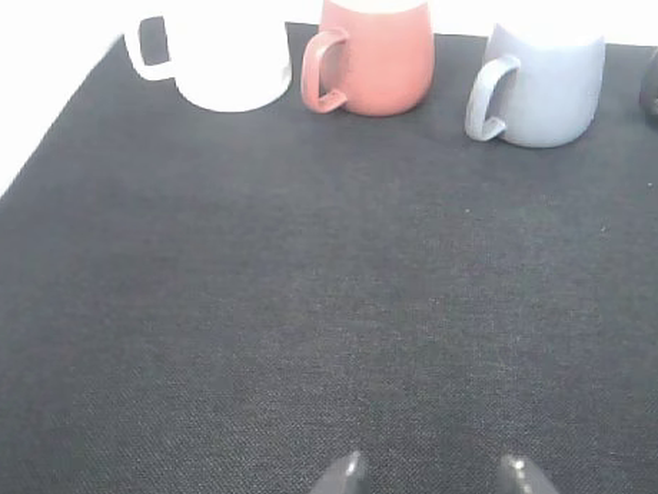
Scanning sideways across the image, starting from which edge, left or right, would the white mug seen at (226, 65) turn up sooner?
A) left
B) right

A) left

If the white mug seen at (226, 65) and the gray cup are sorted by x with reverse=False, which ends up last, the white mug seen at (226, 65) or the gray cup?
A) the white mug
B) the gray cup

B) the gray cup

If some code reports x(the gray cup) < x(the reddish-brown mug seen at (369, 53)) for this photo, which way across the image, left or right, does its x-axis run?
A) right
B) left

B) left

